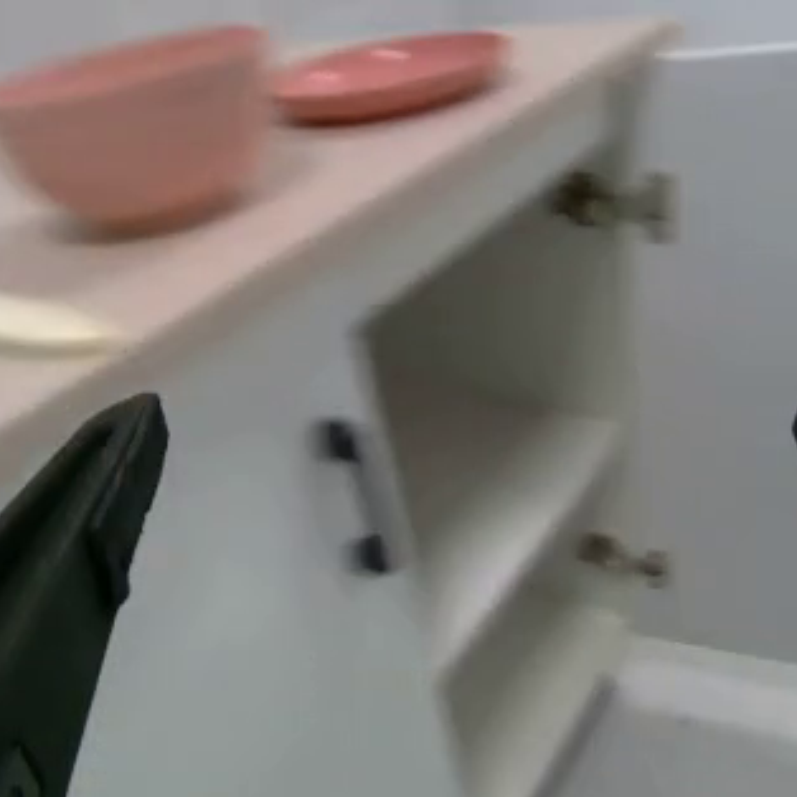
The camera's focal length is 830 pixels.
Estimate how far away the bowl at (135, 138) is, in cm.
40.6
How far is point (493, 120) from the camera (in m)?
0.516
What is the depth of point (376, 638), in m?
0.530
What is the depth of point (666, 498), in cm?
88.5
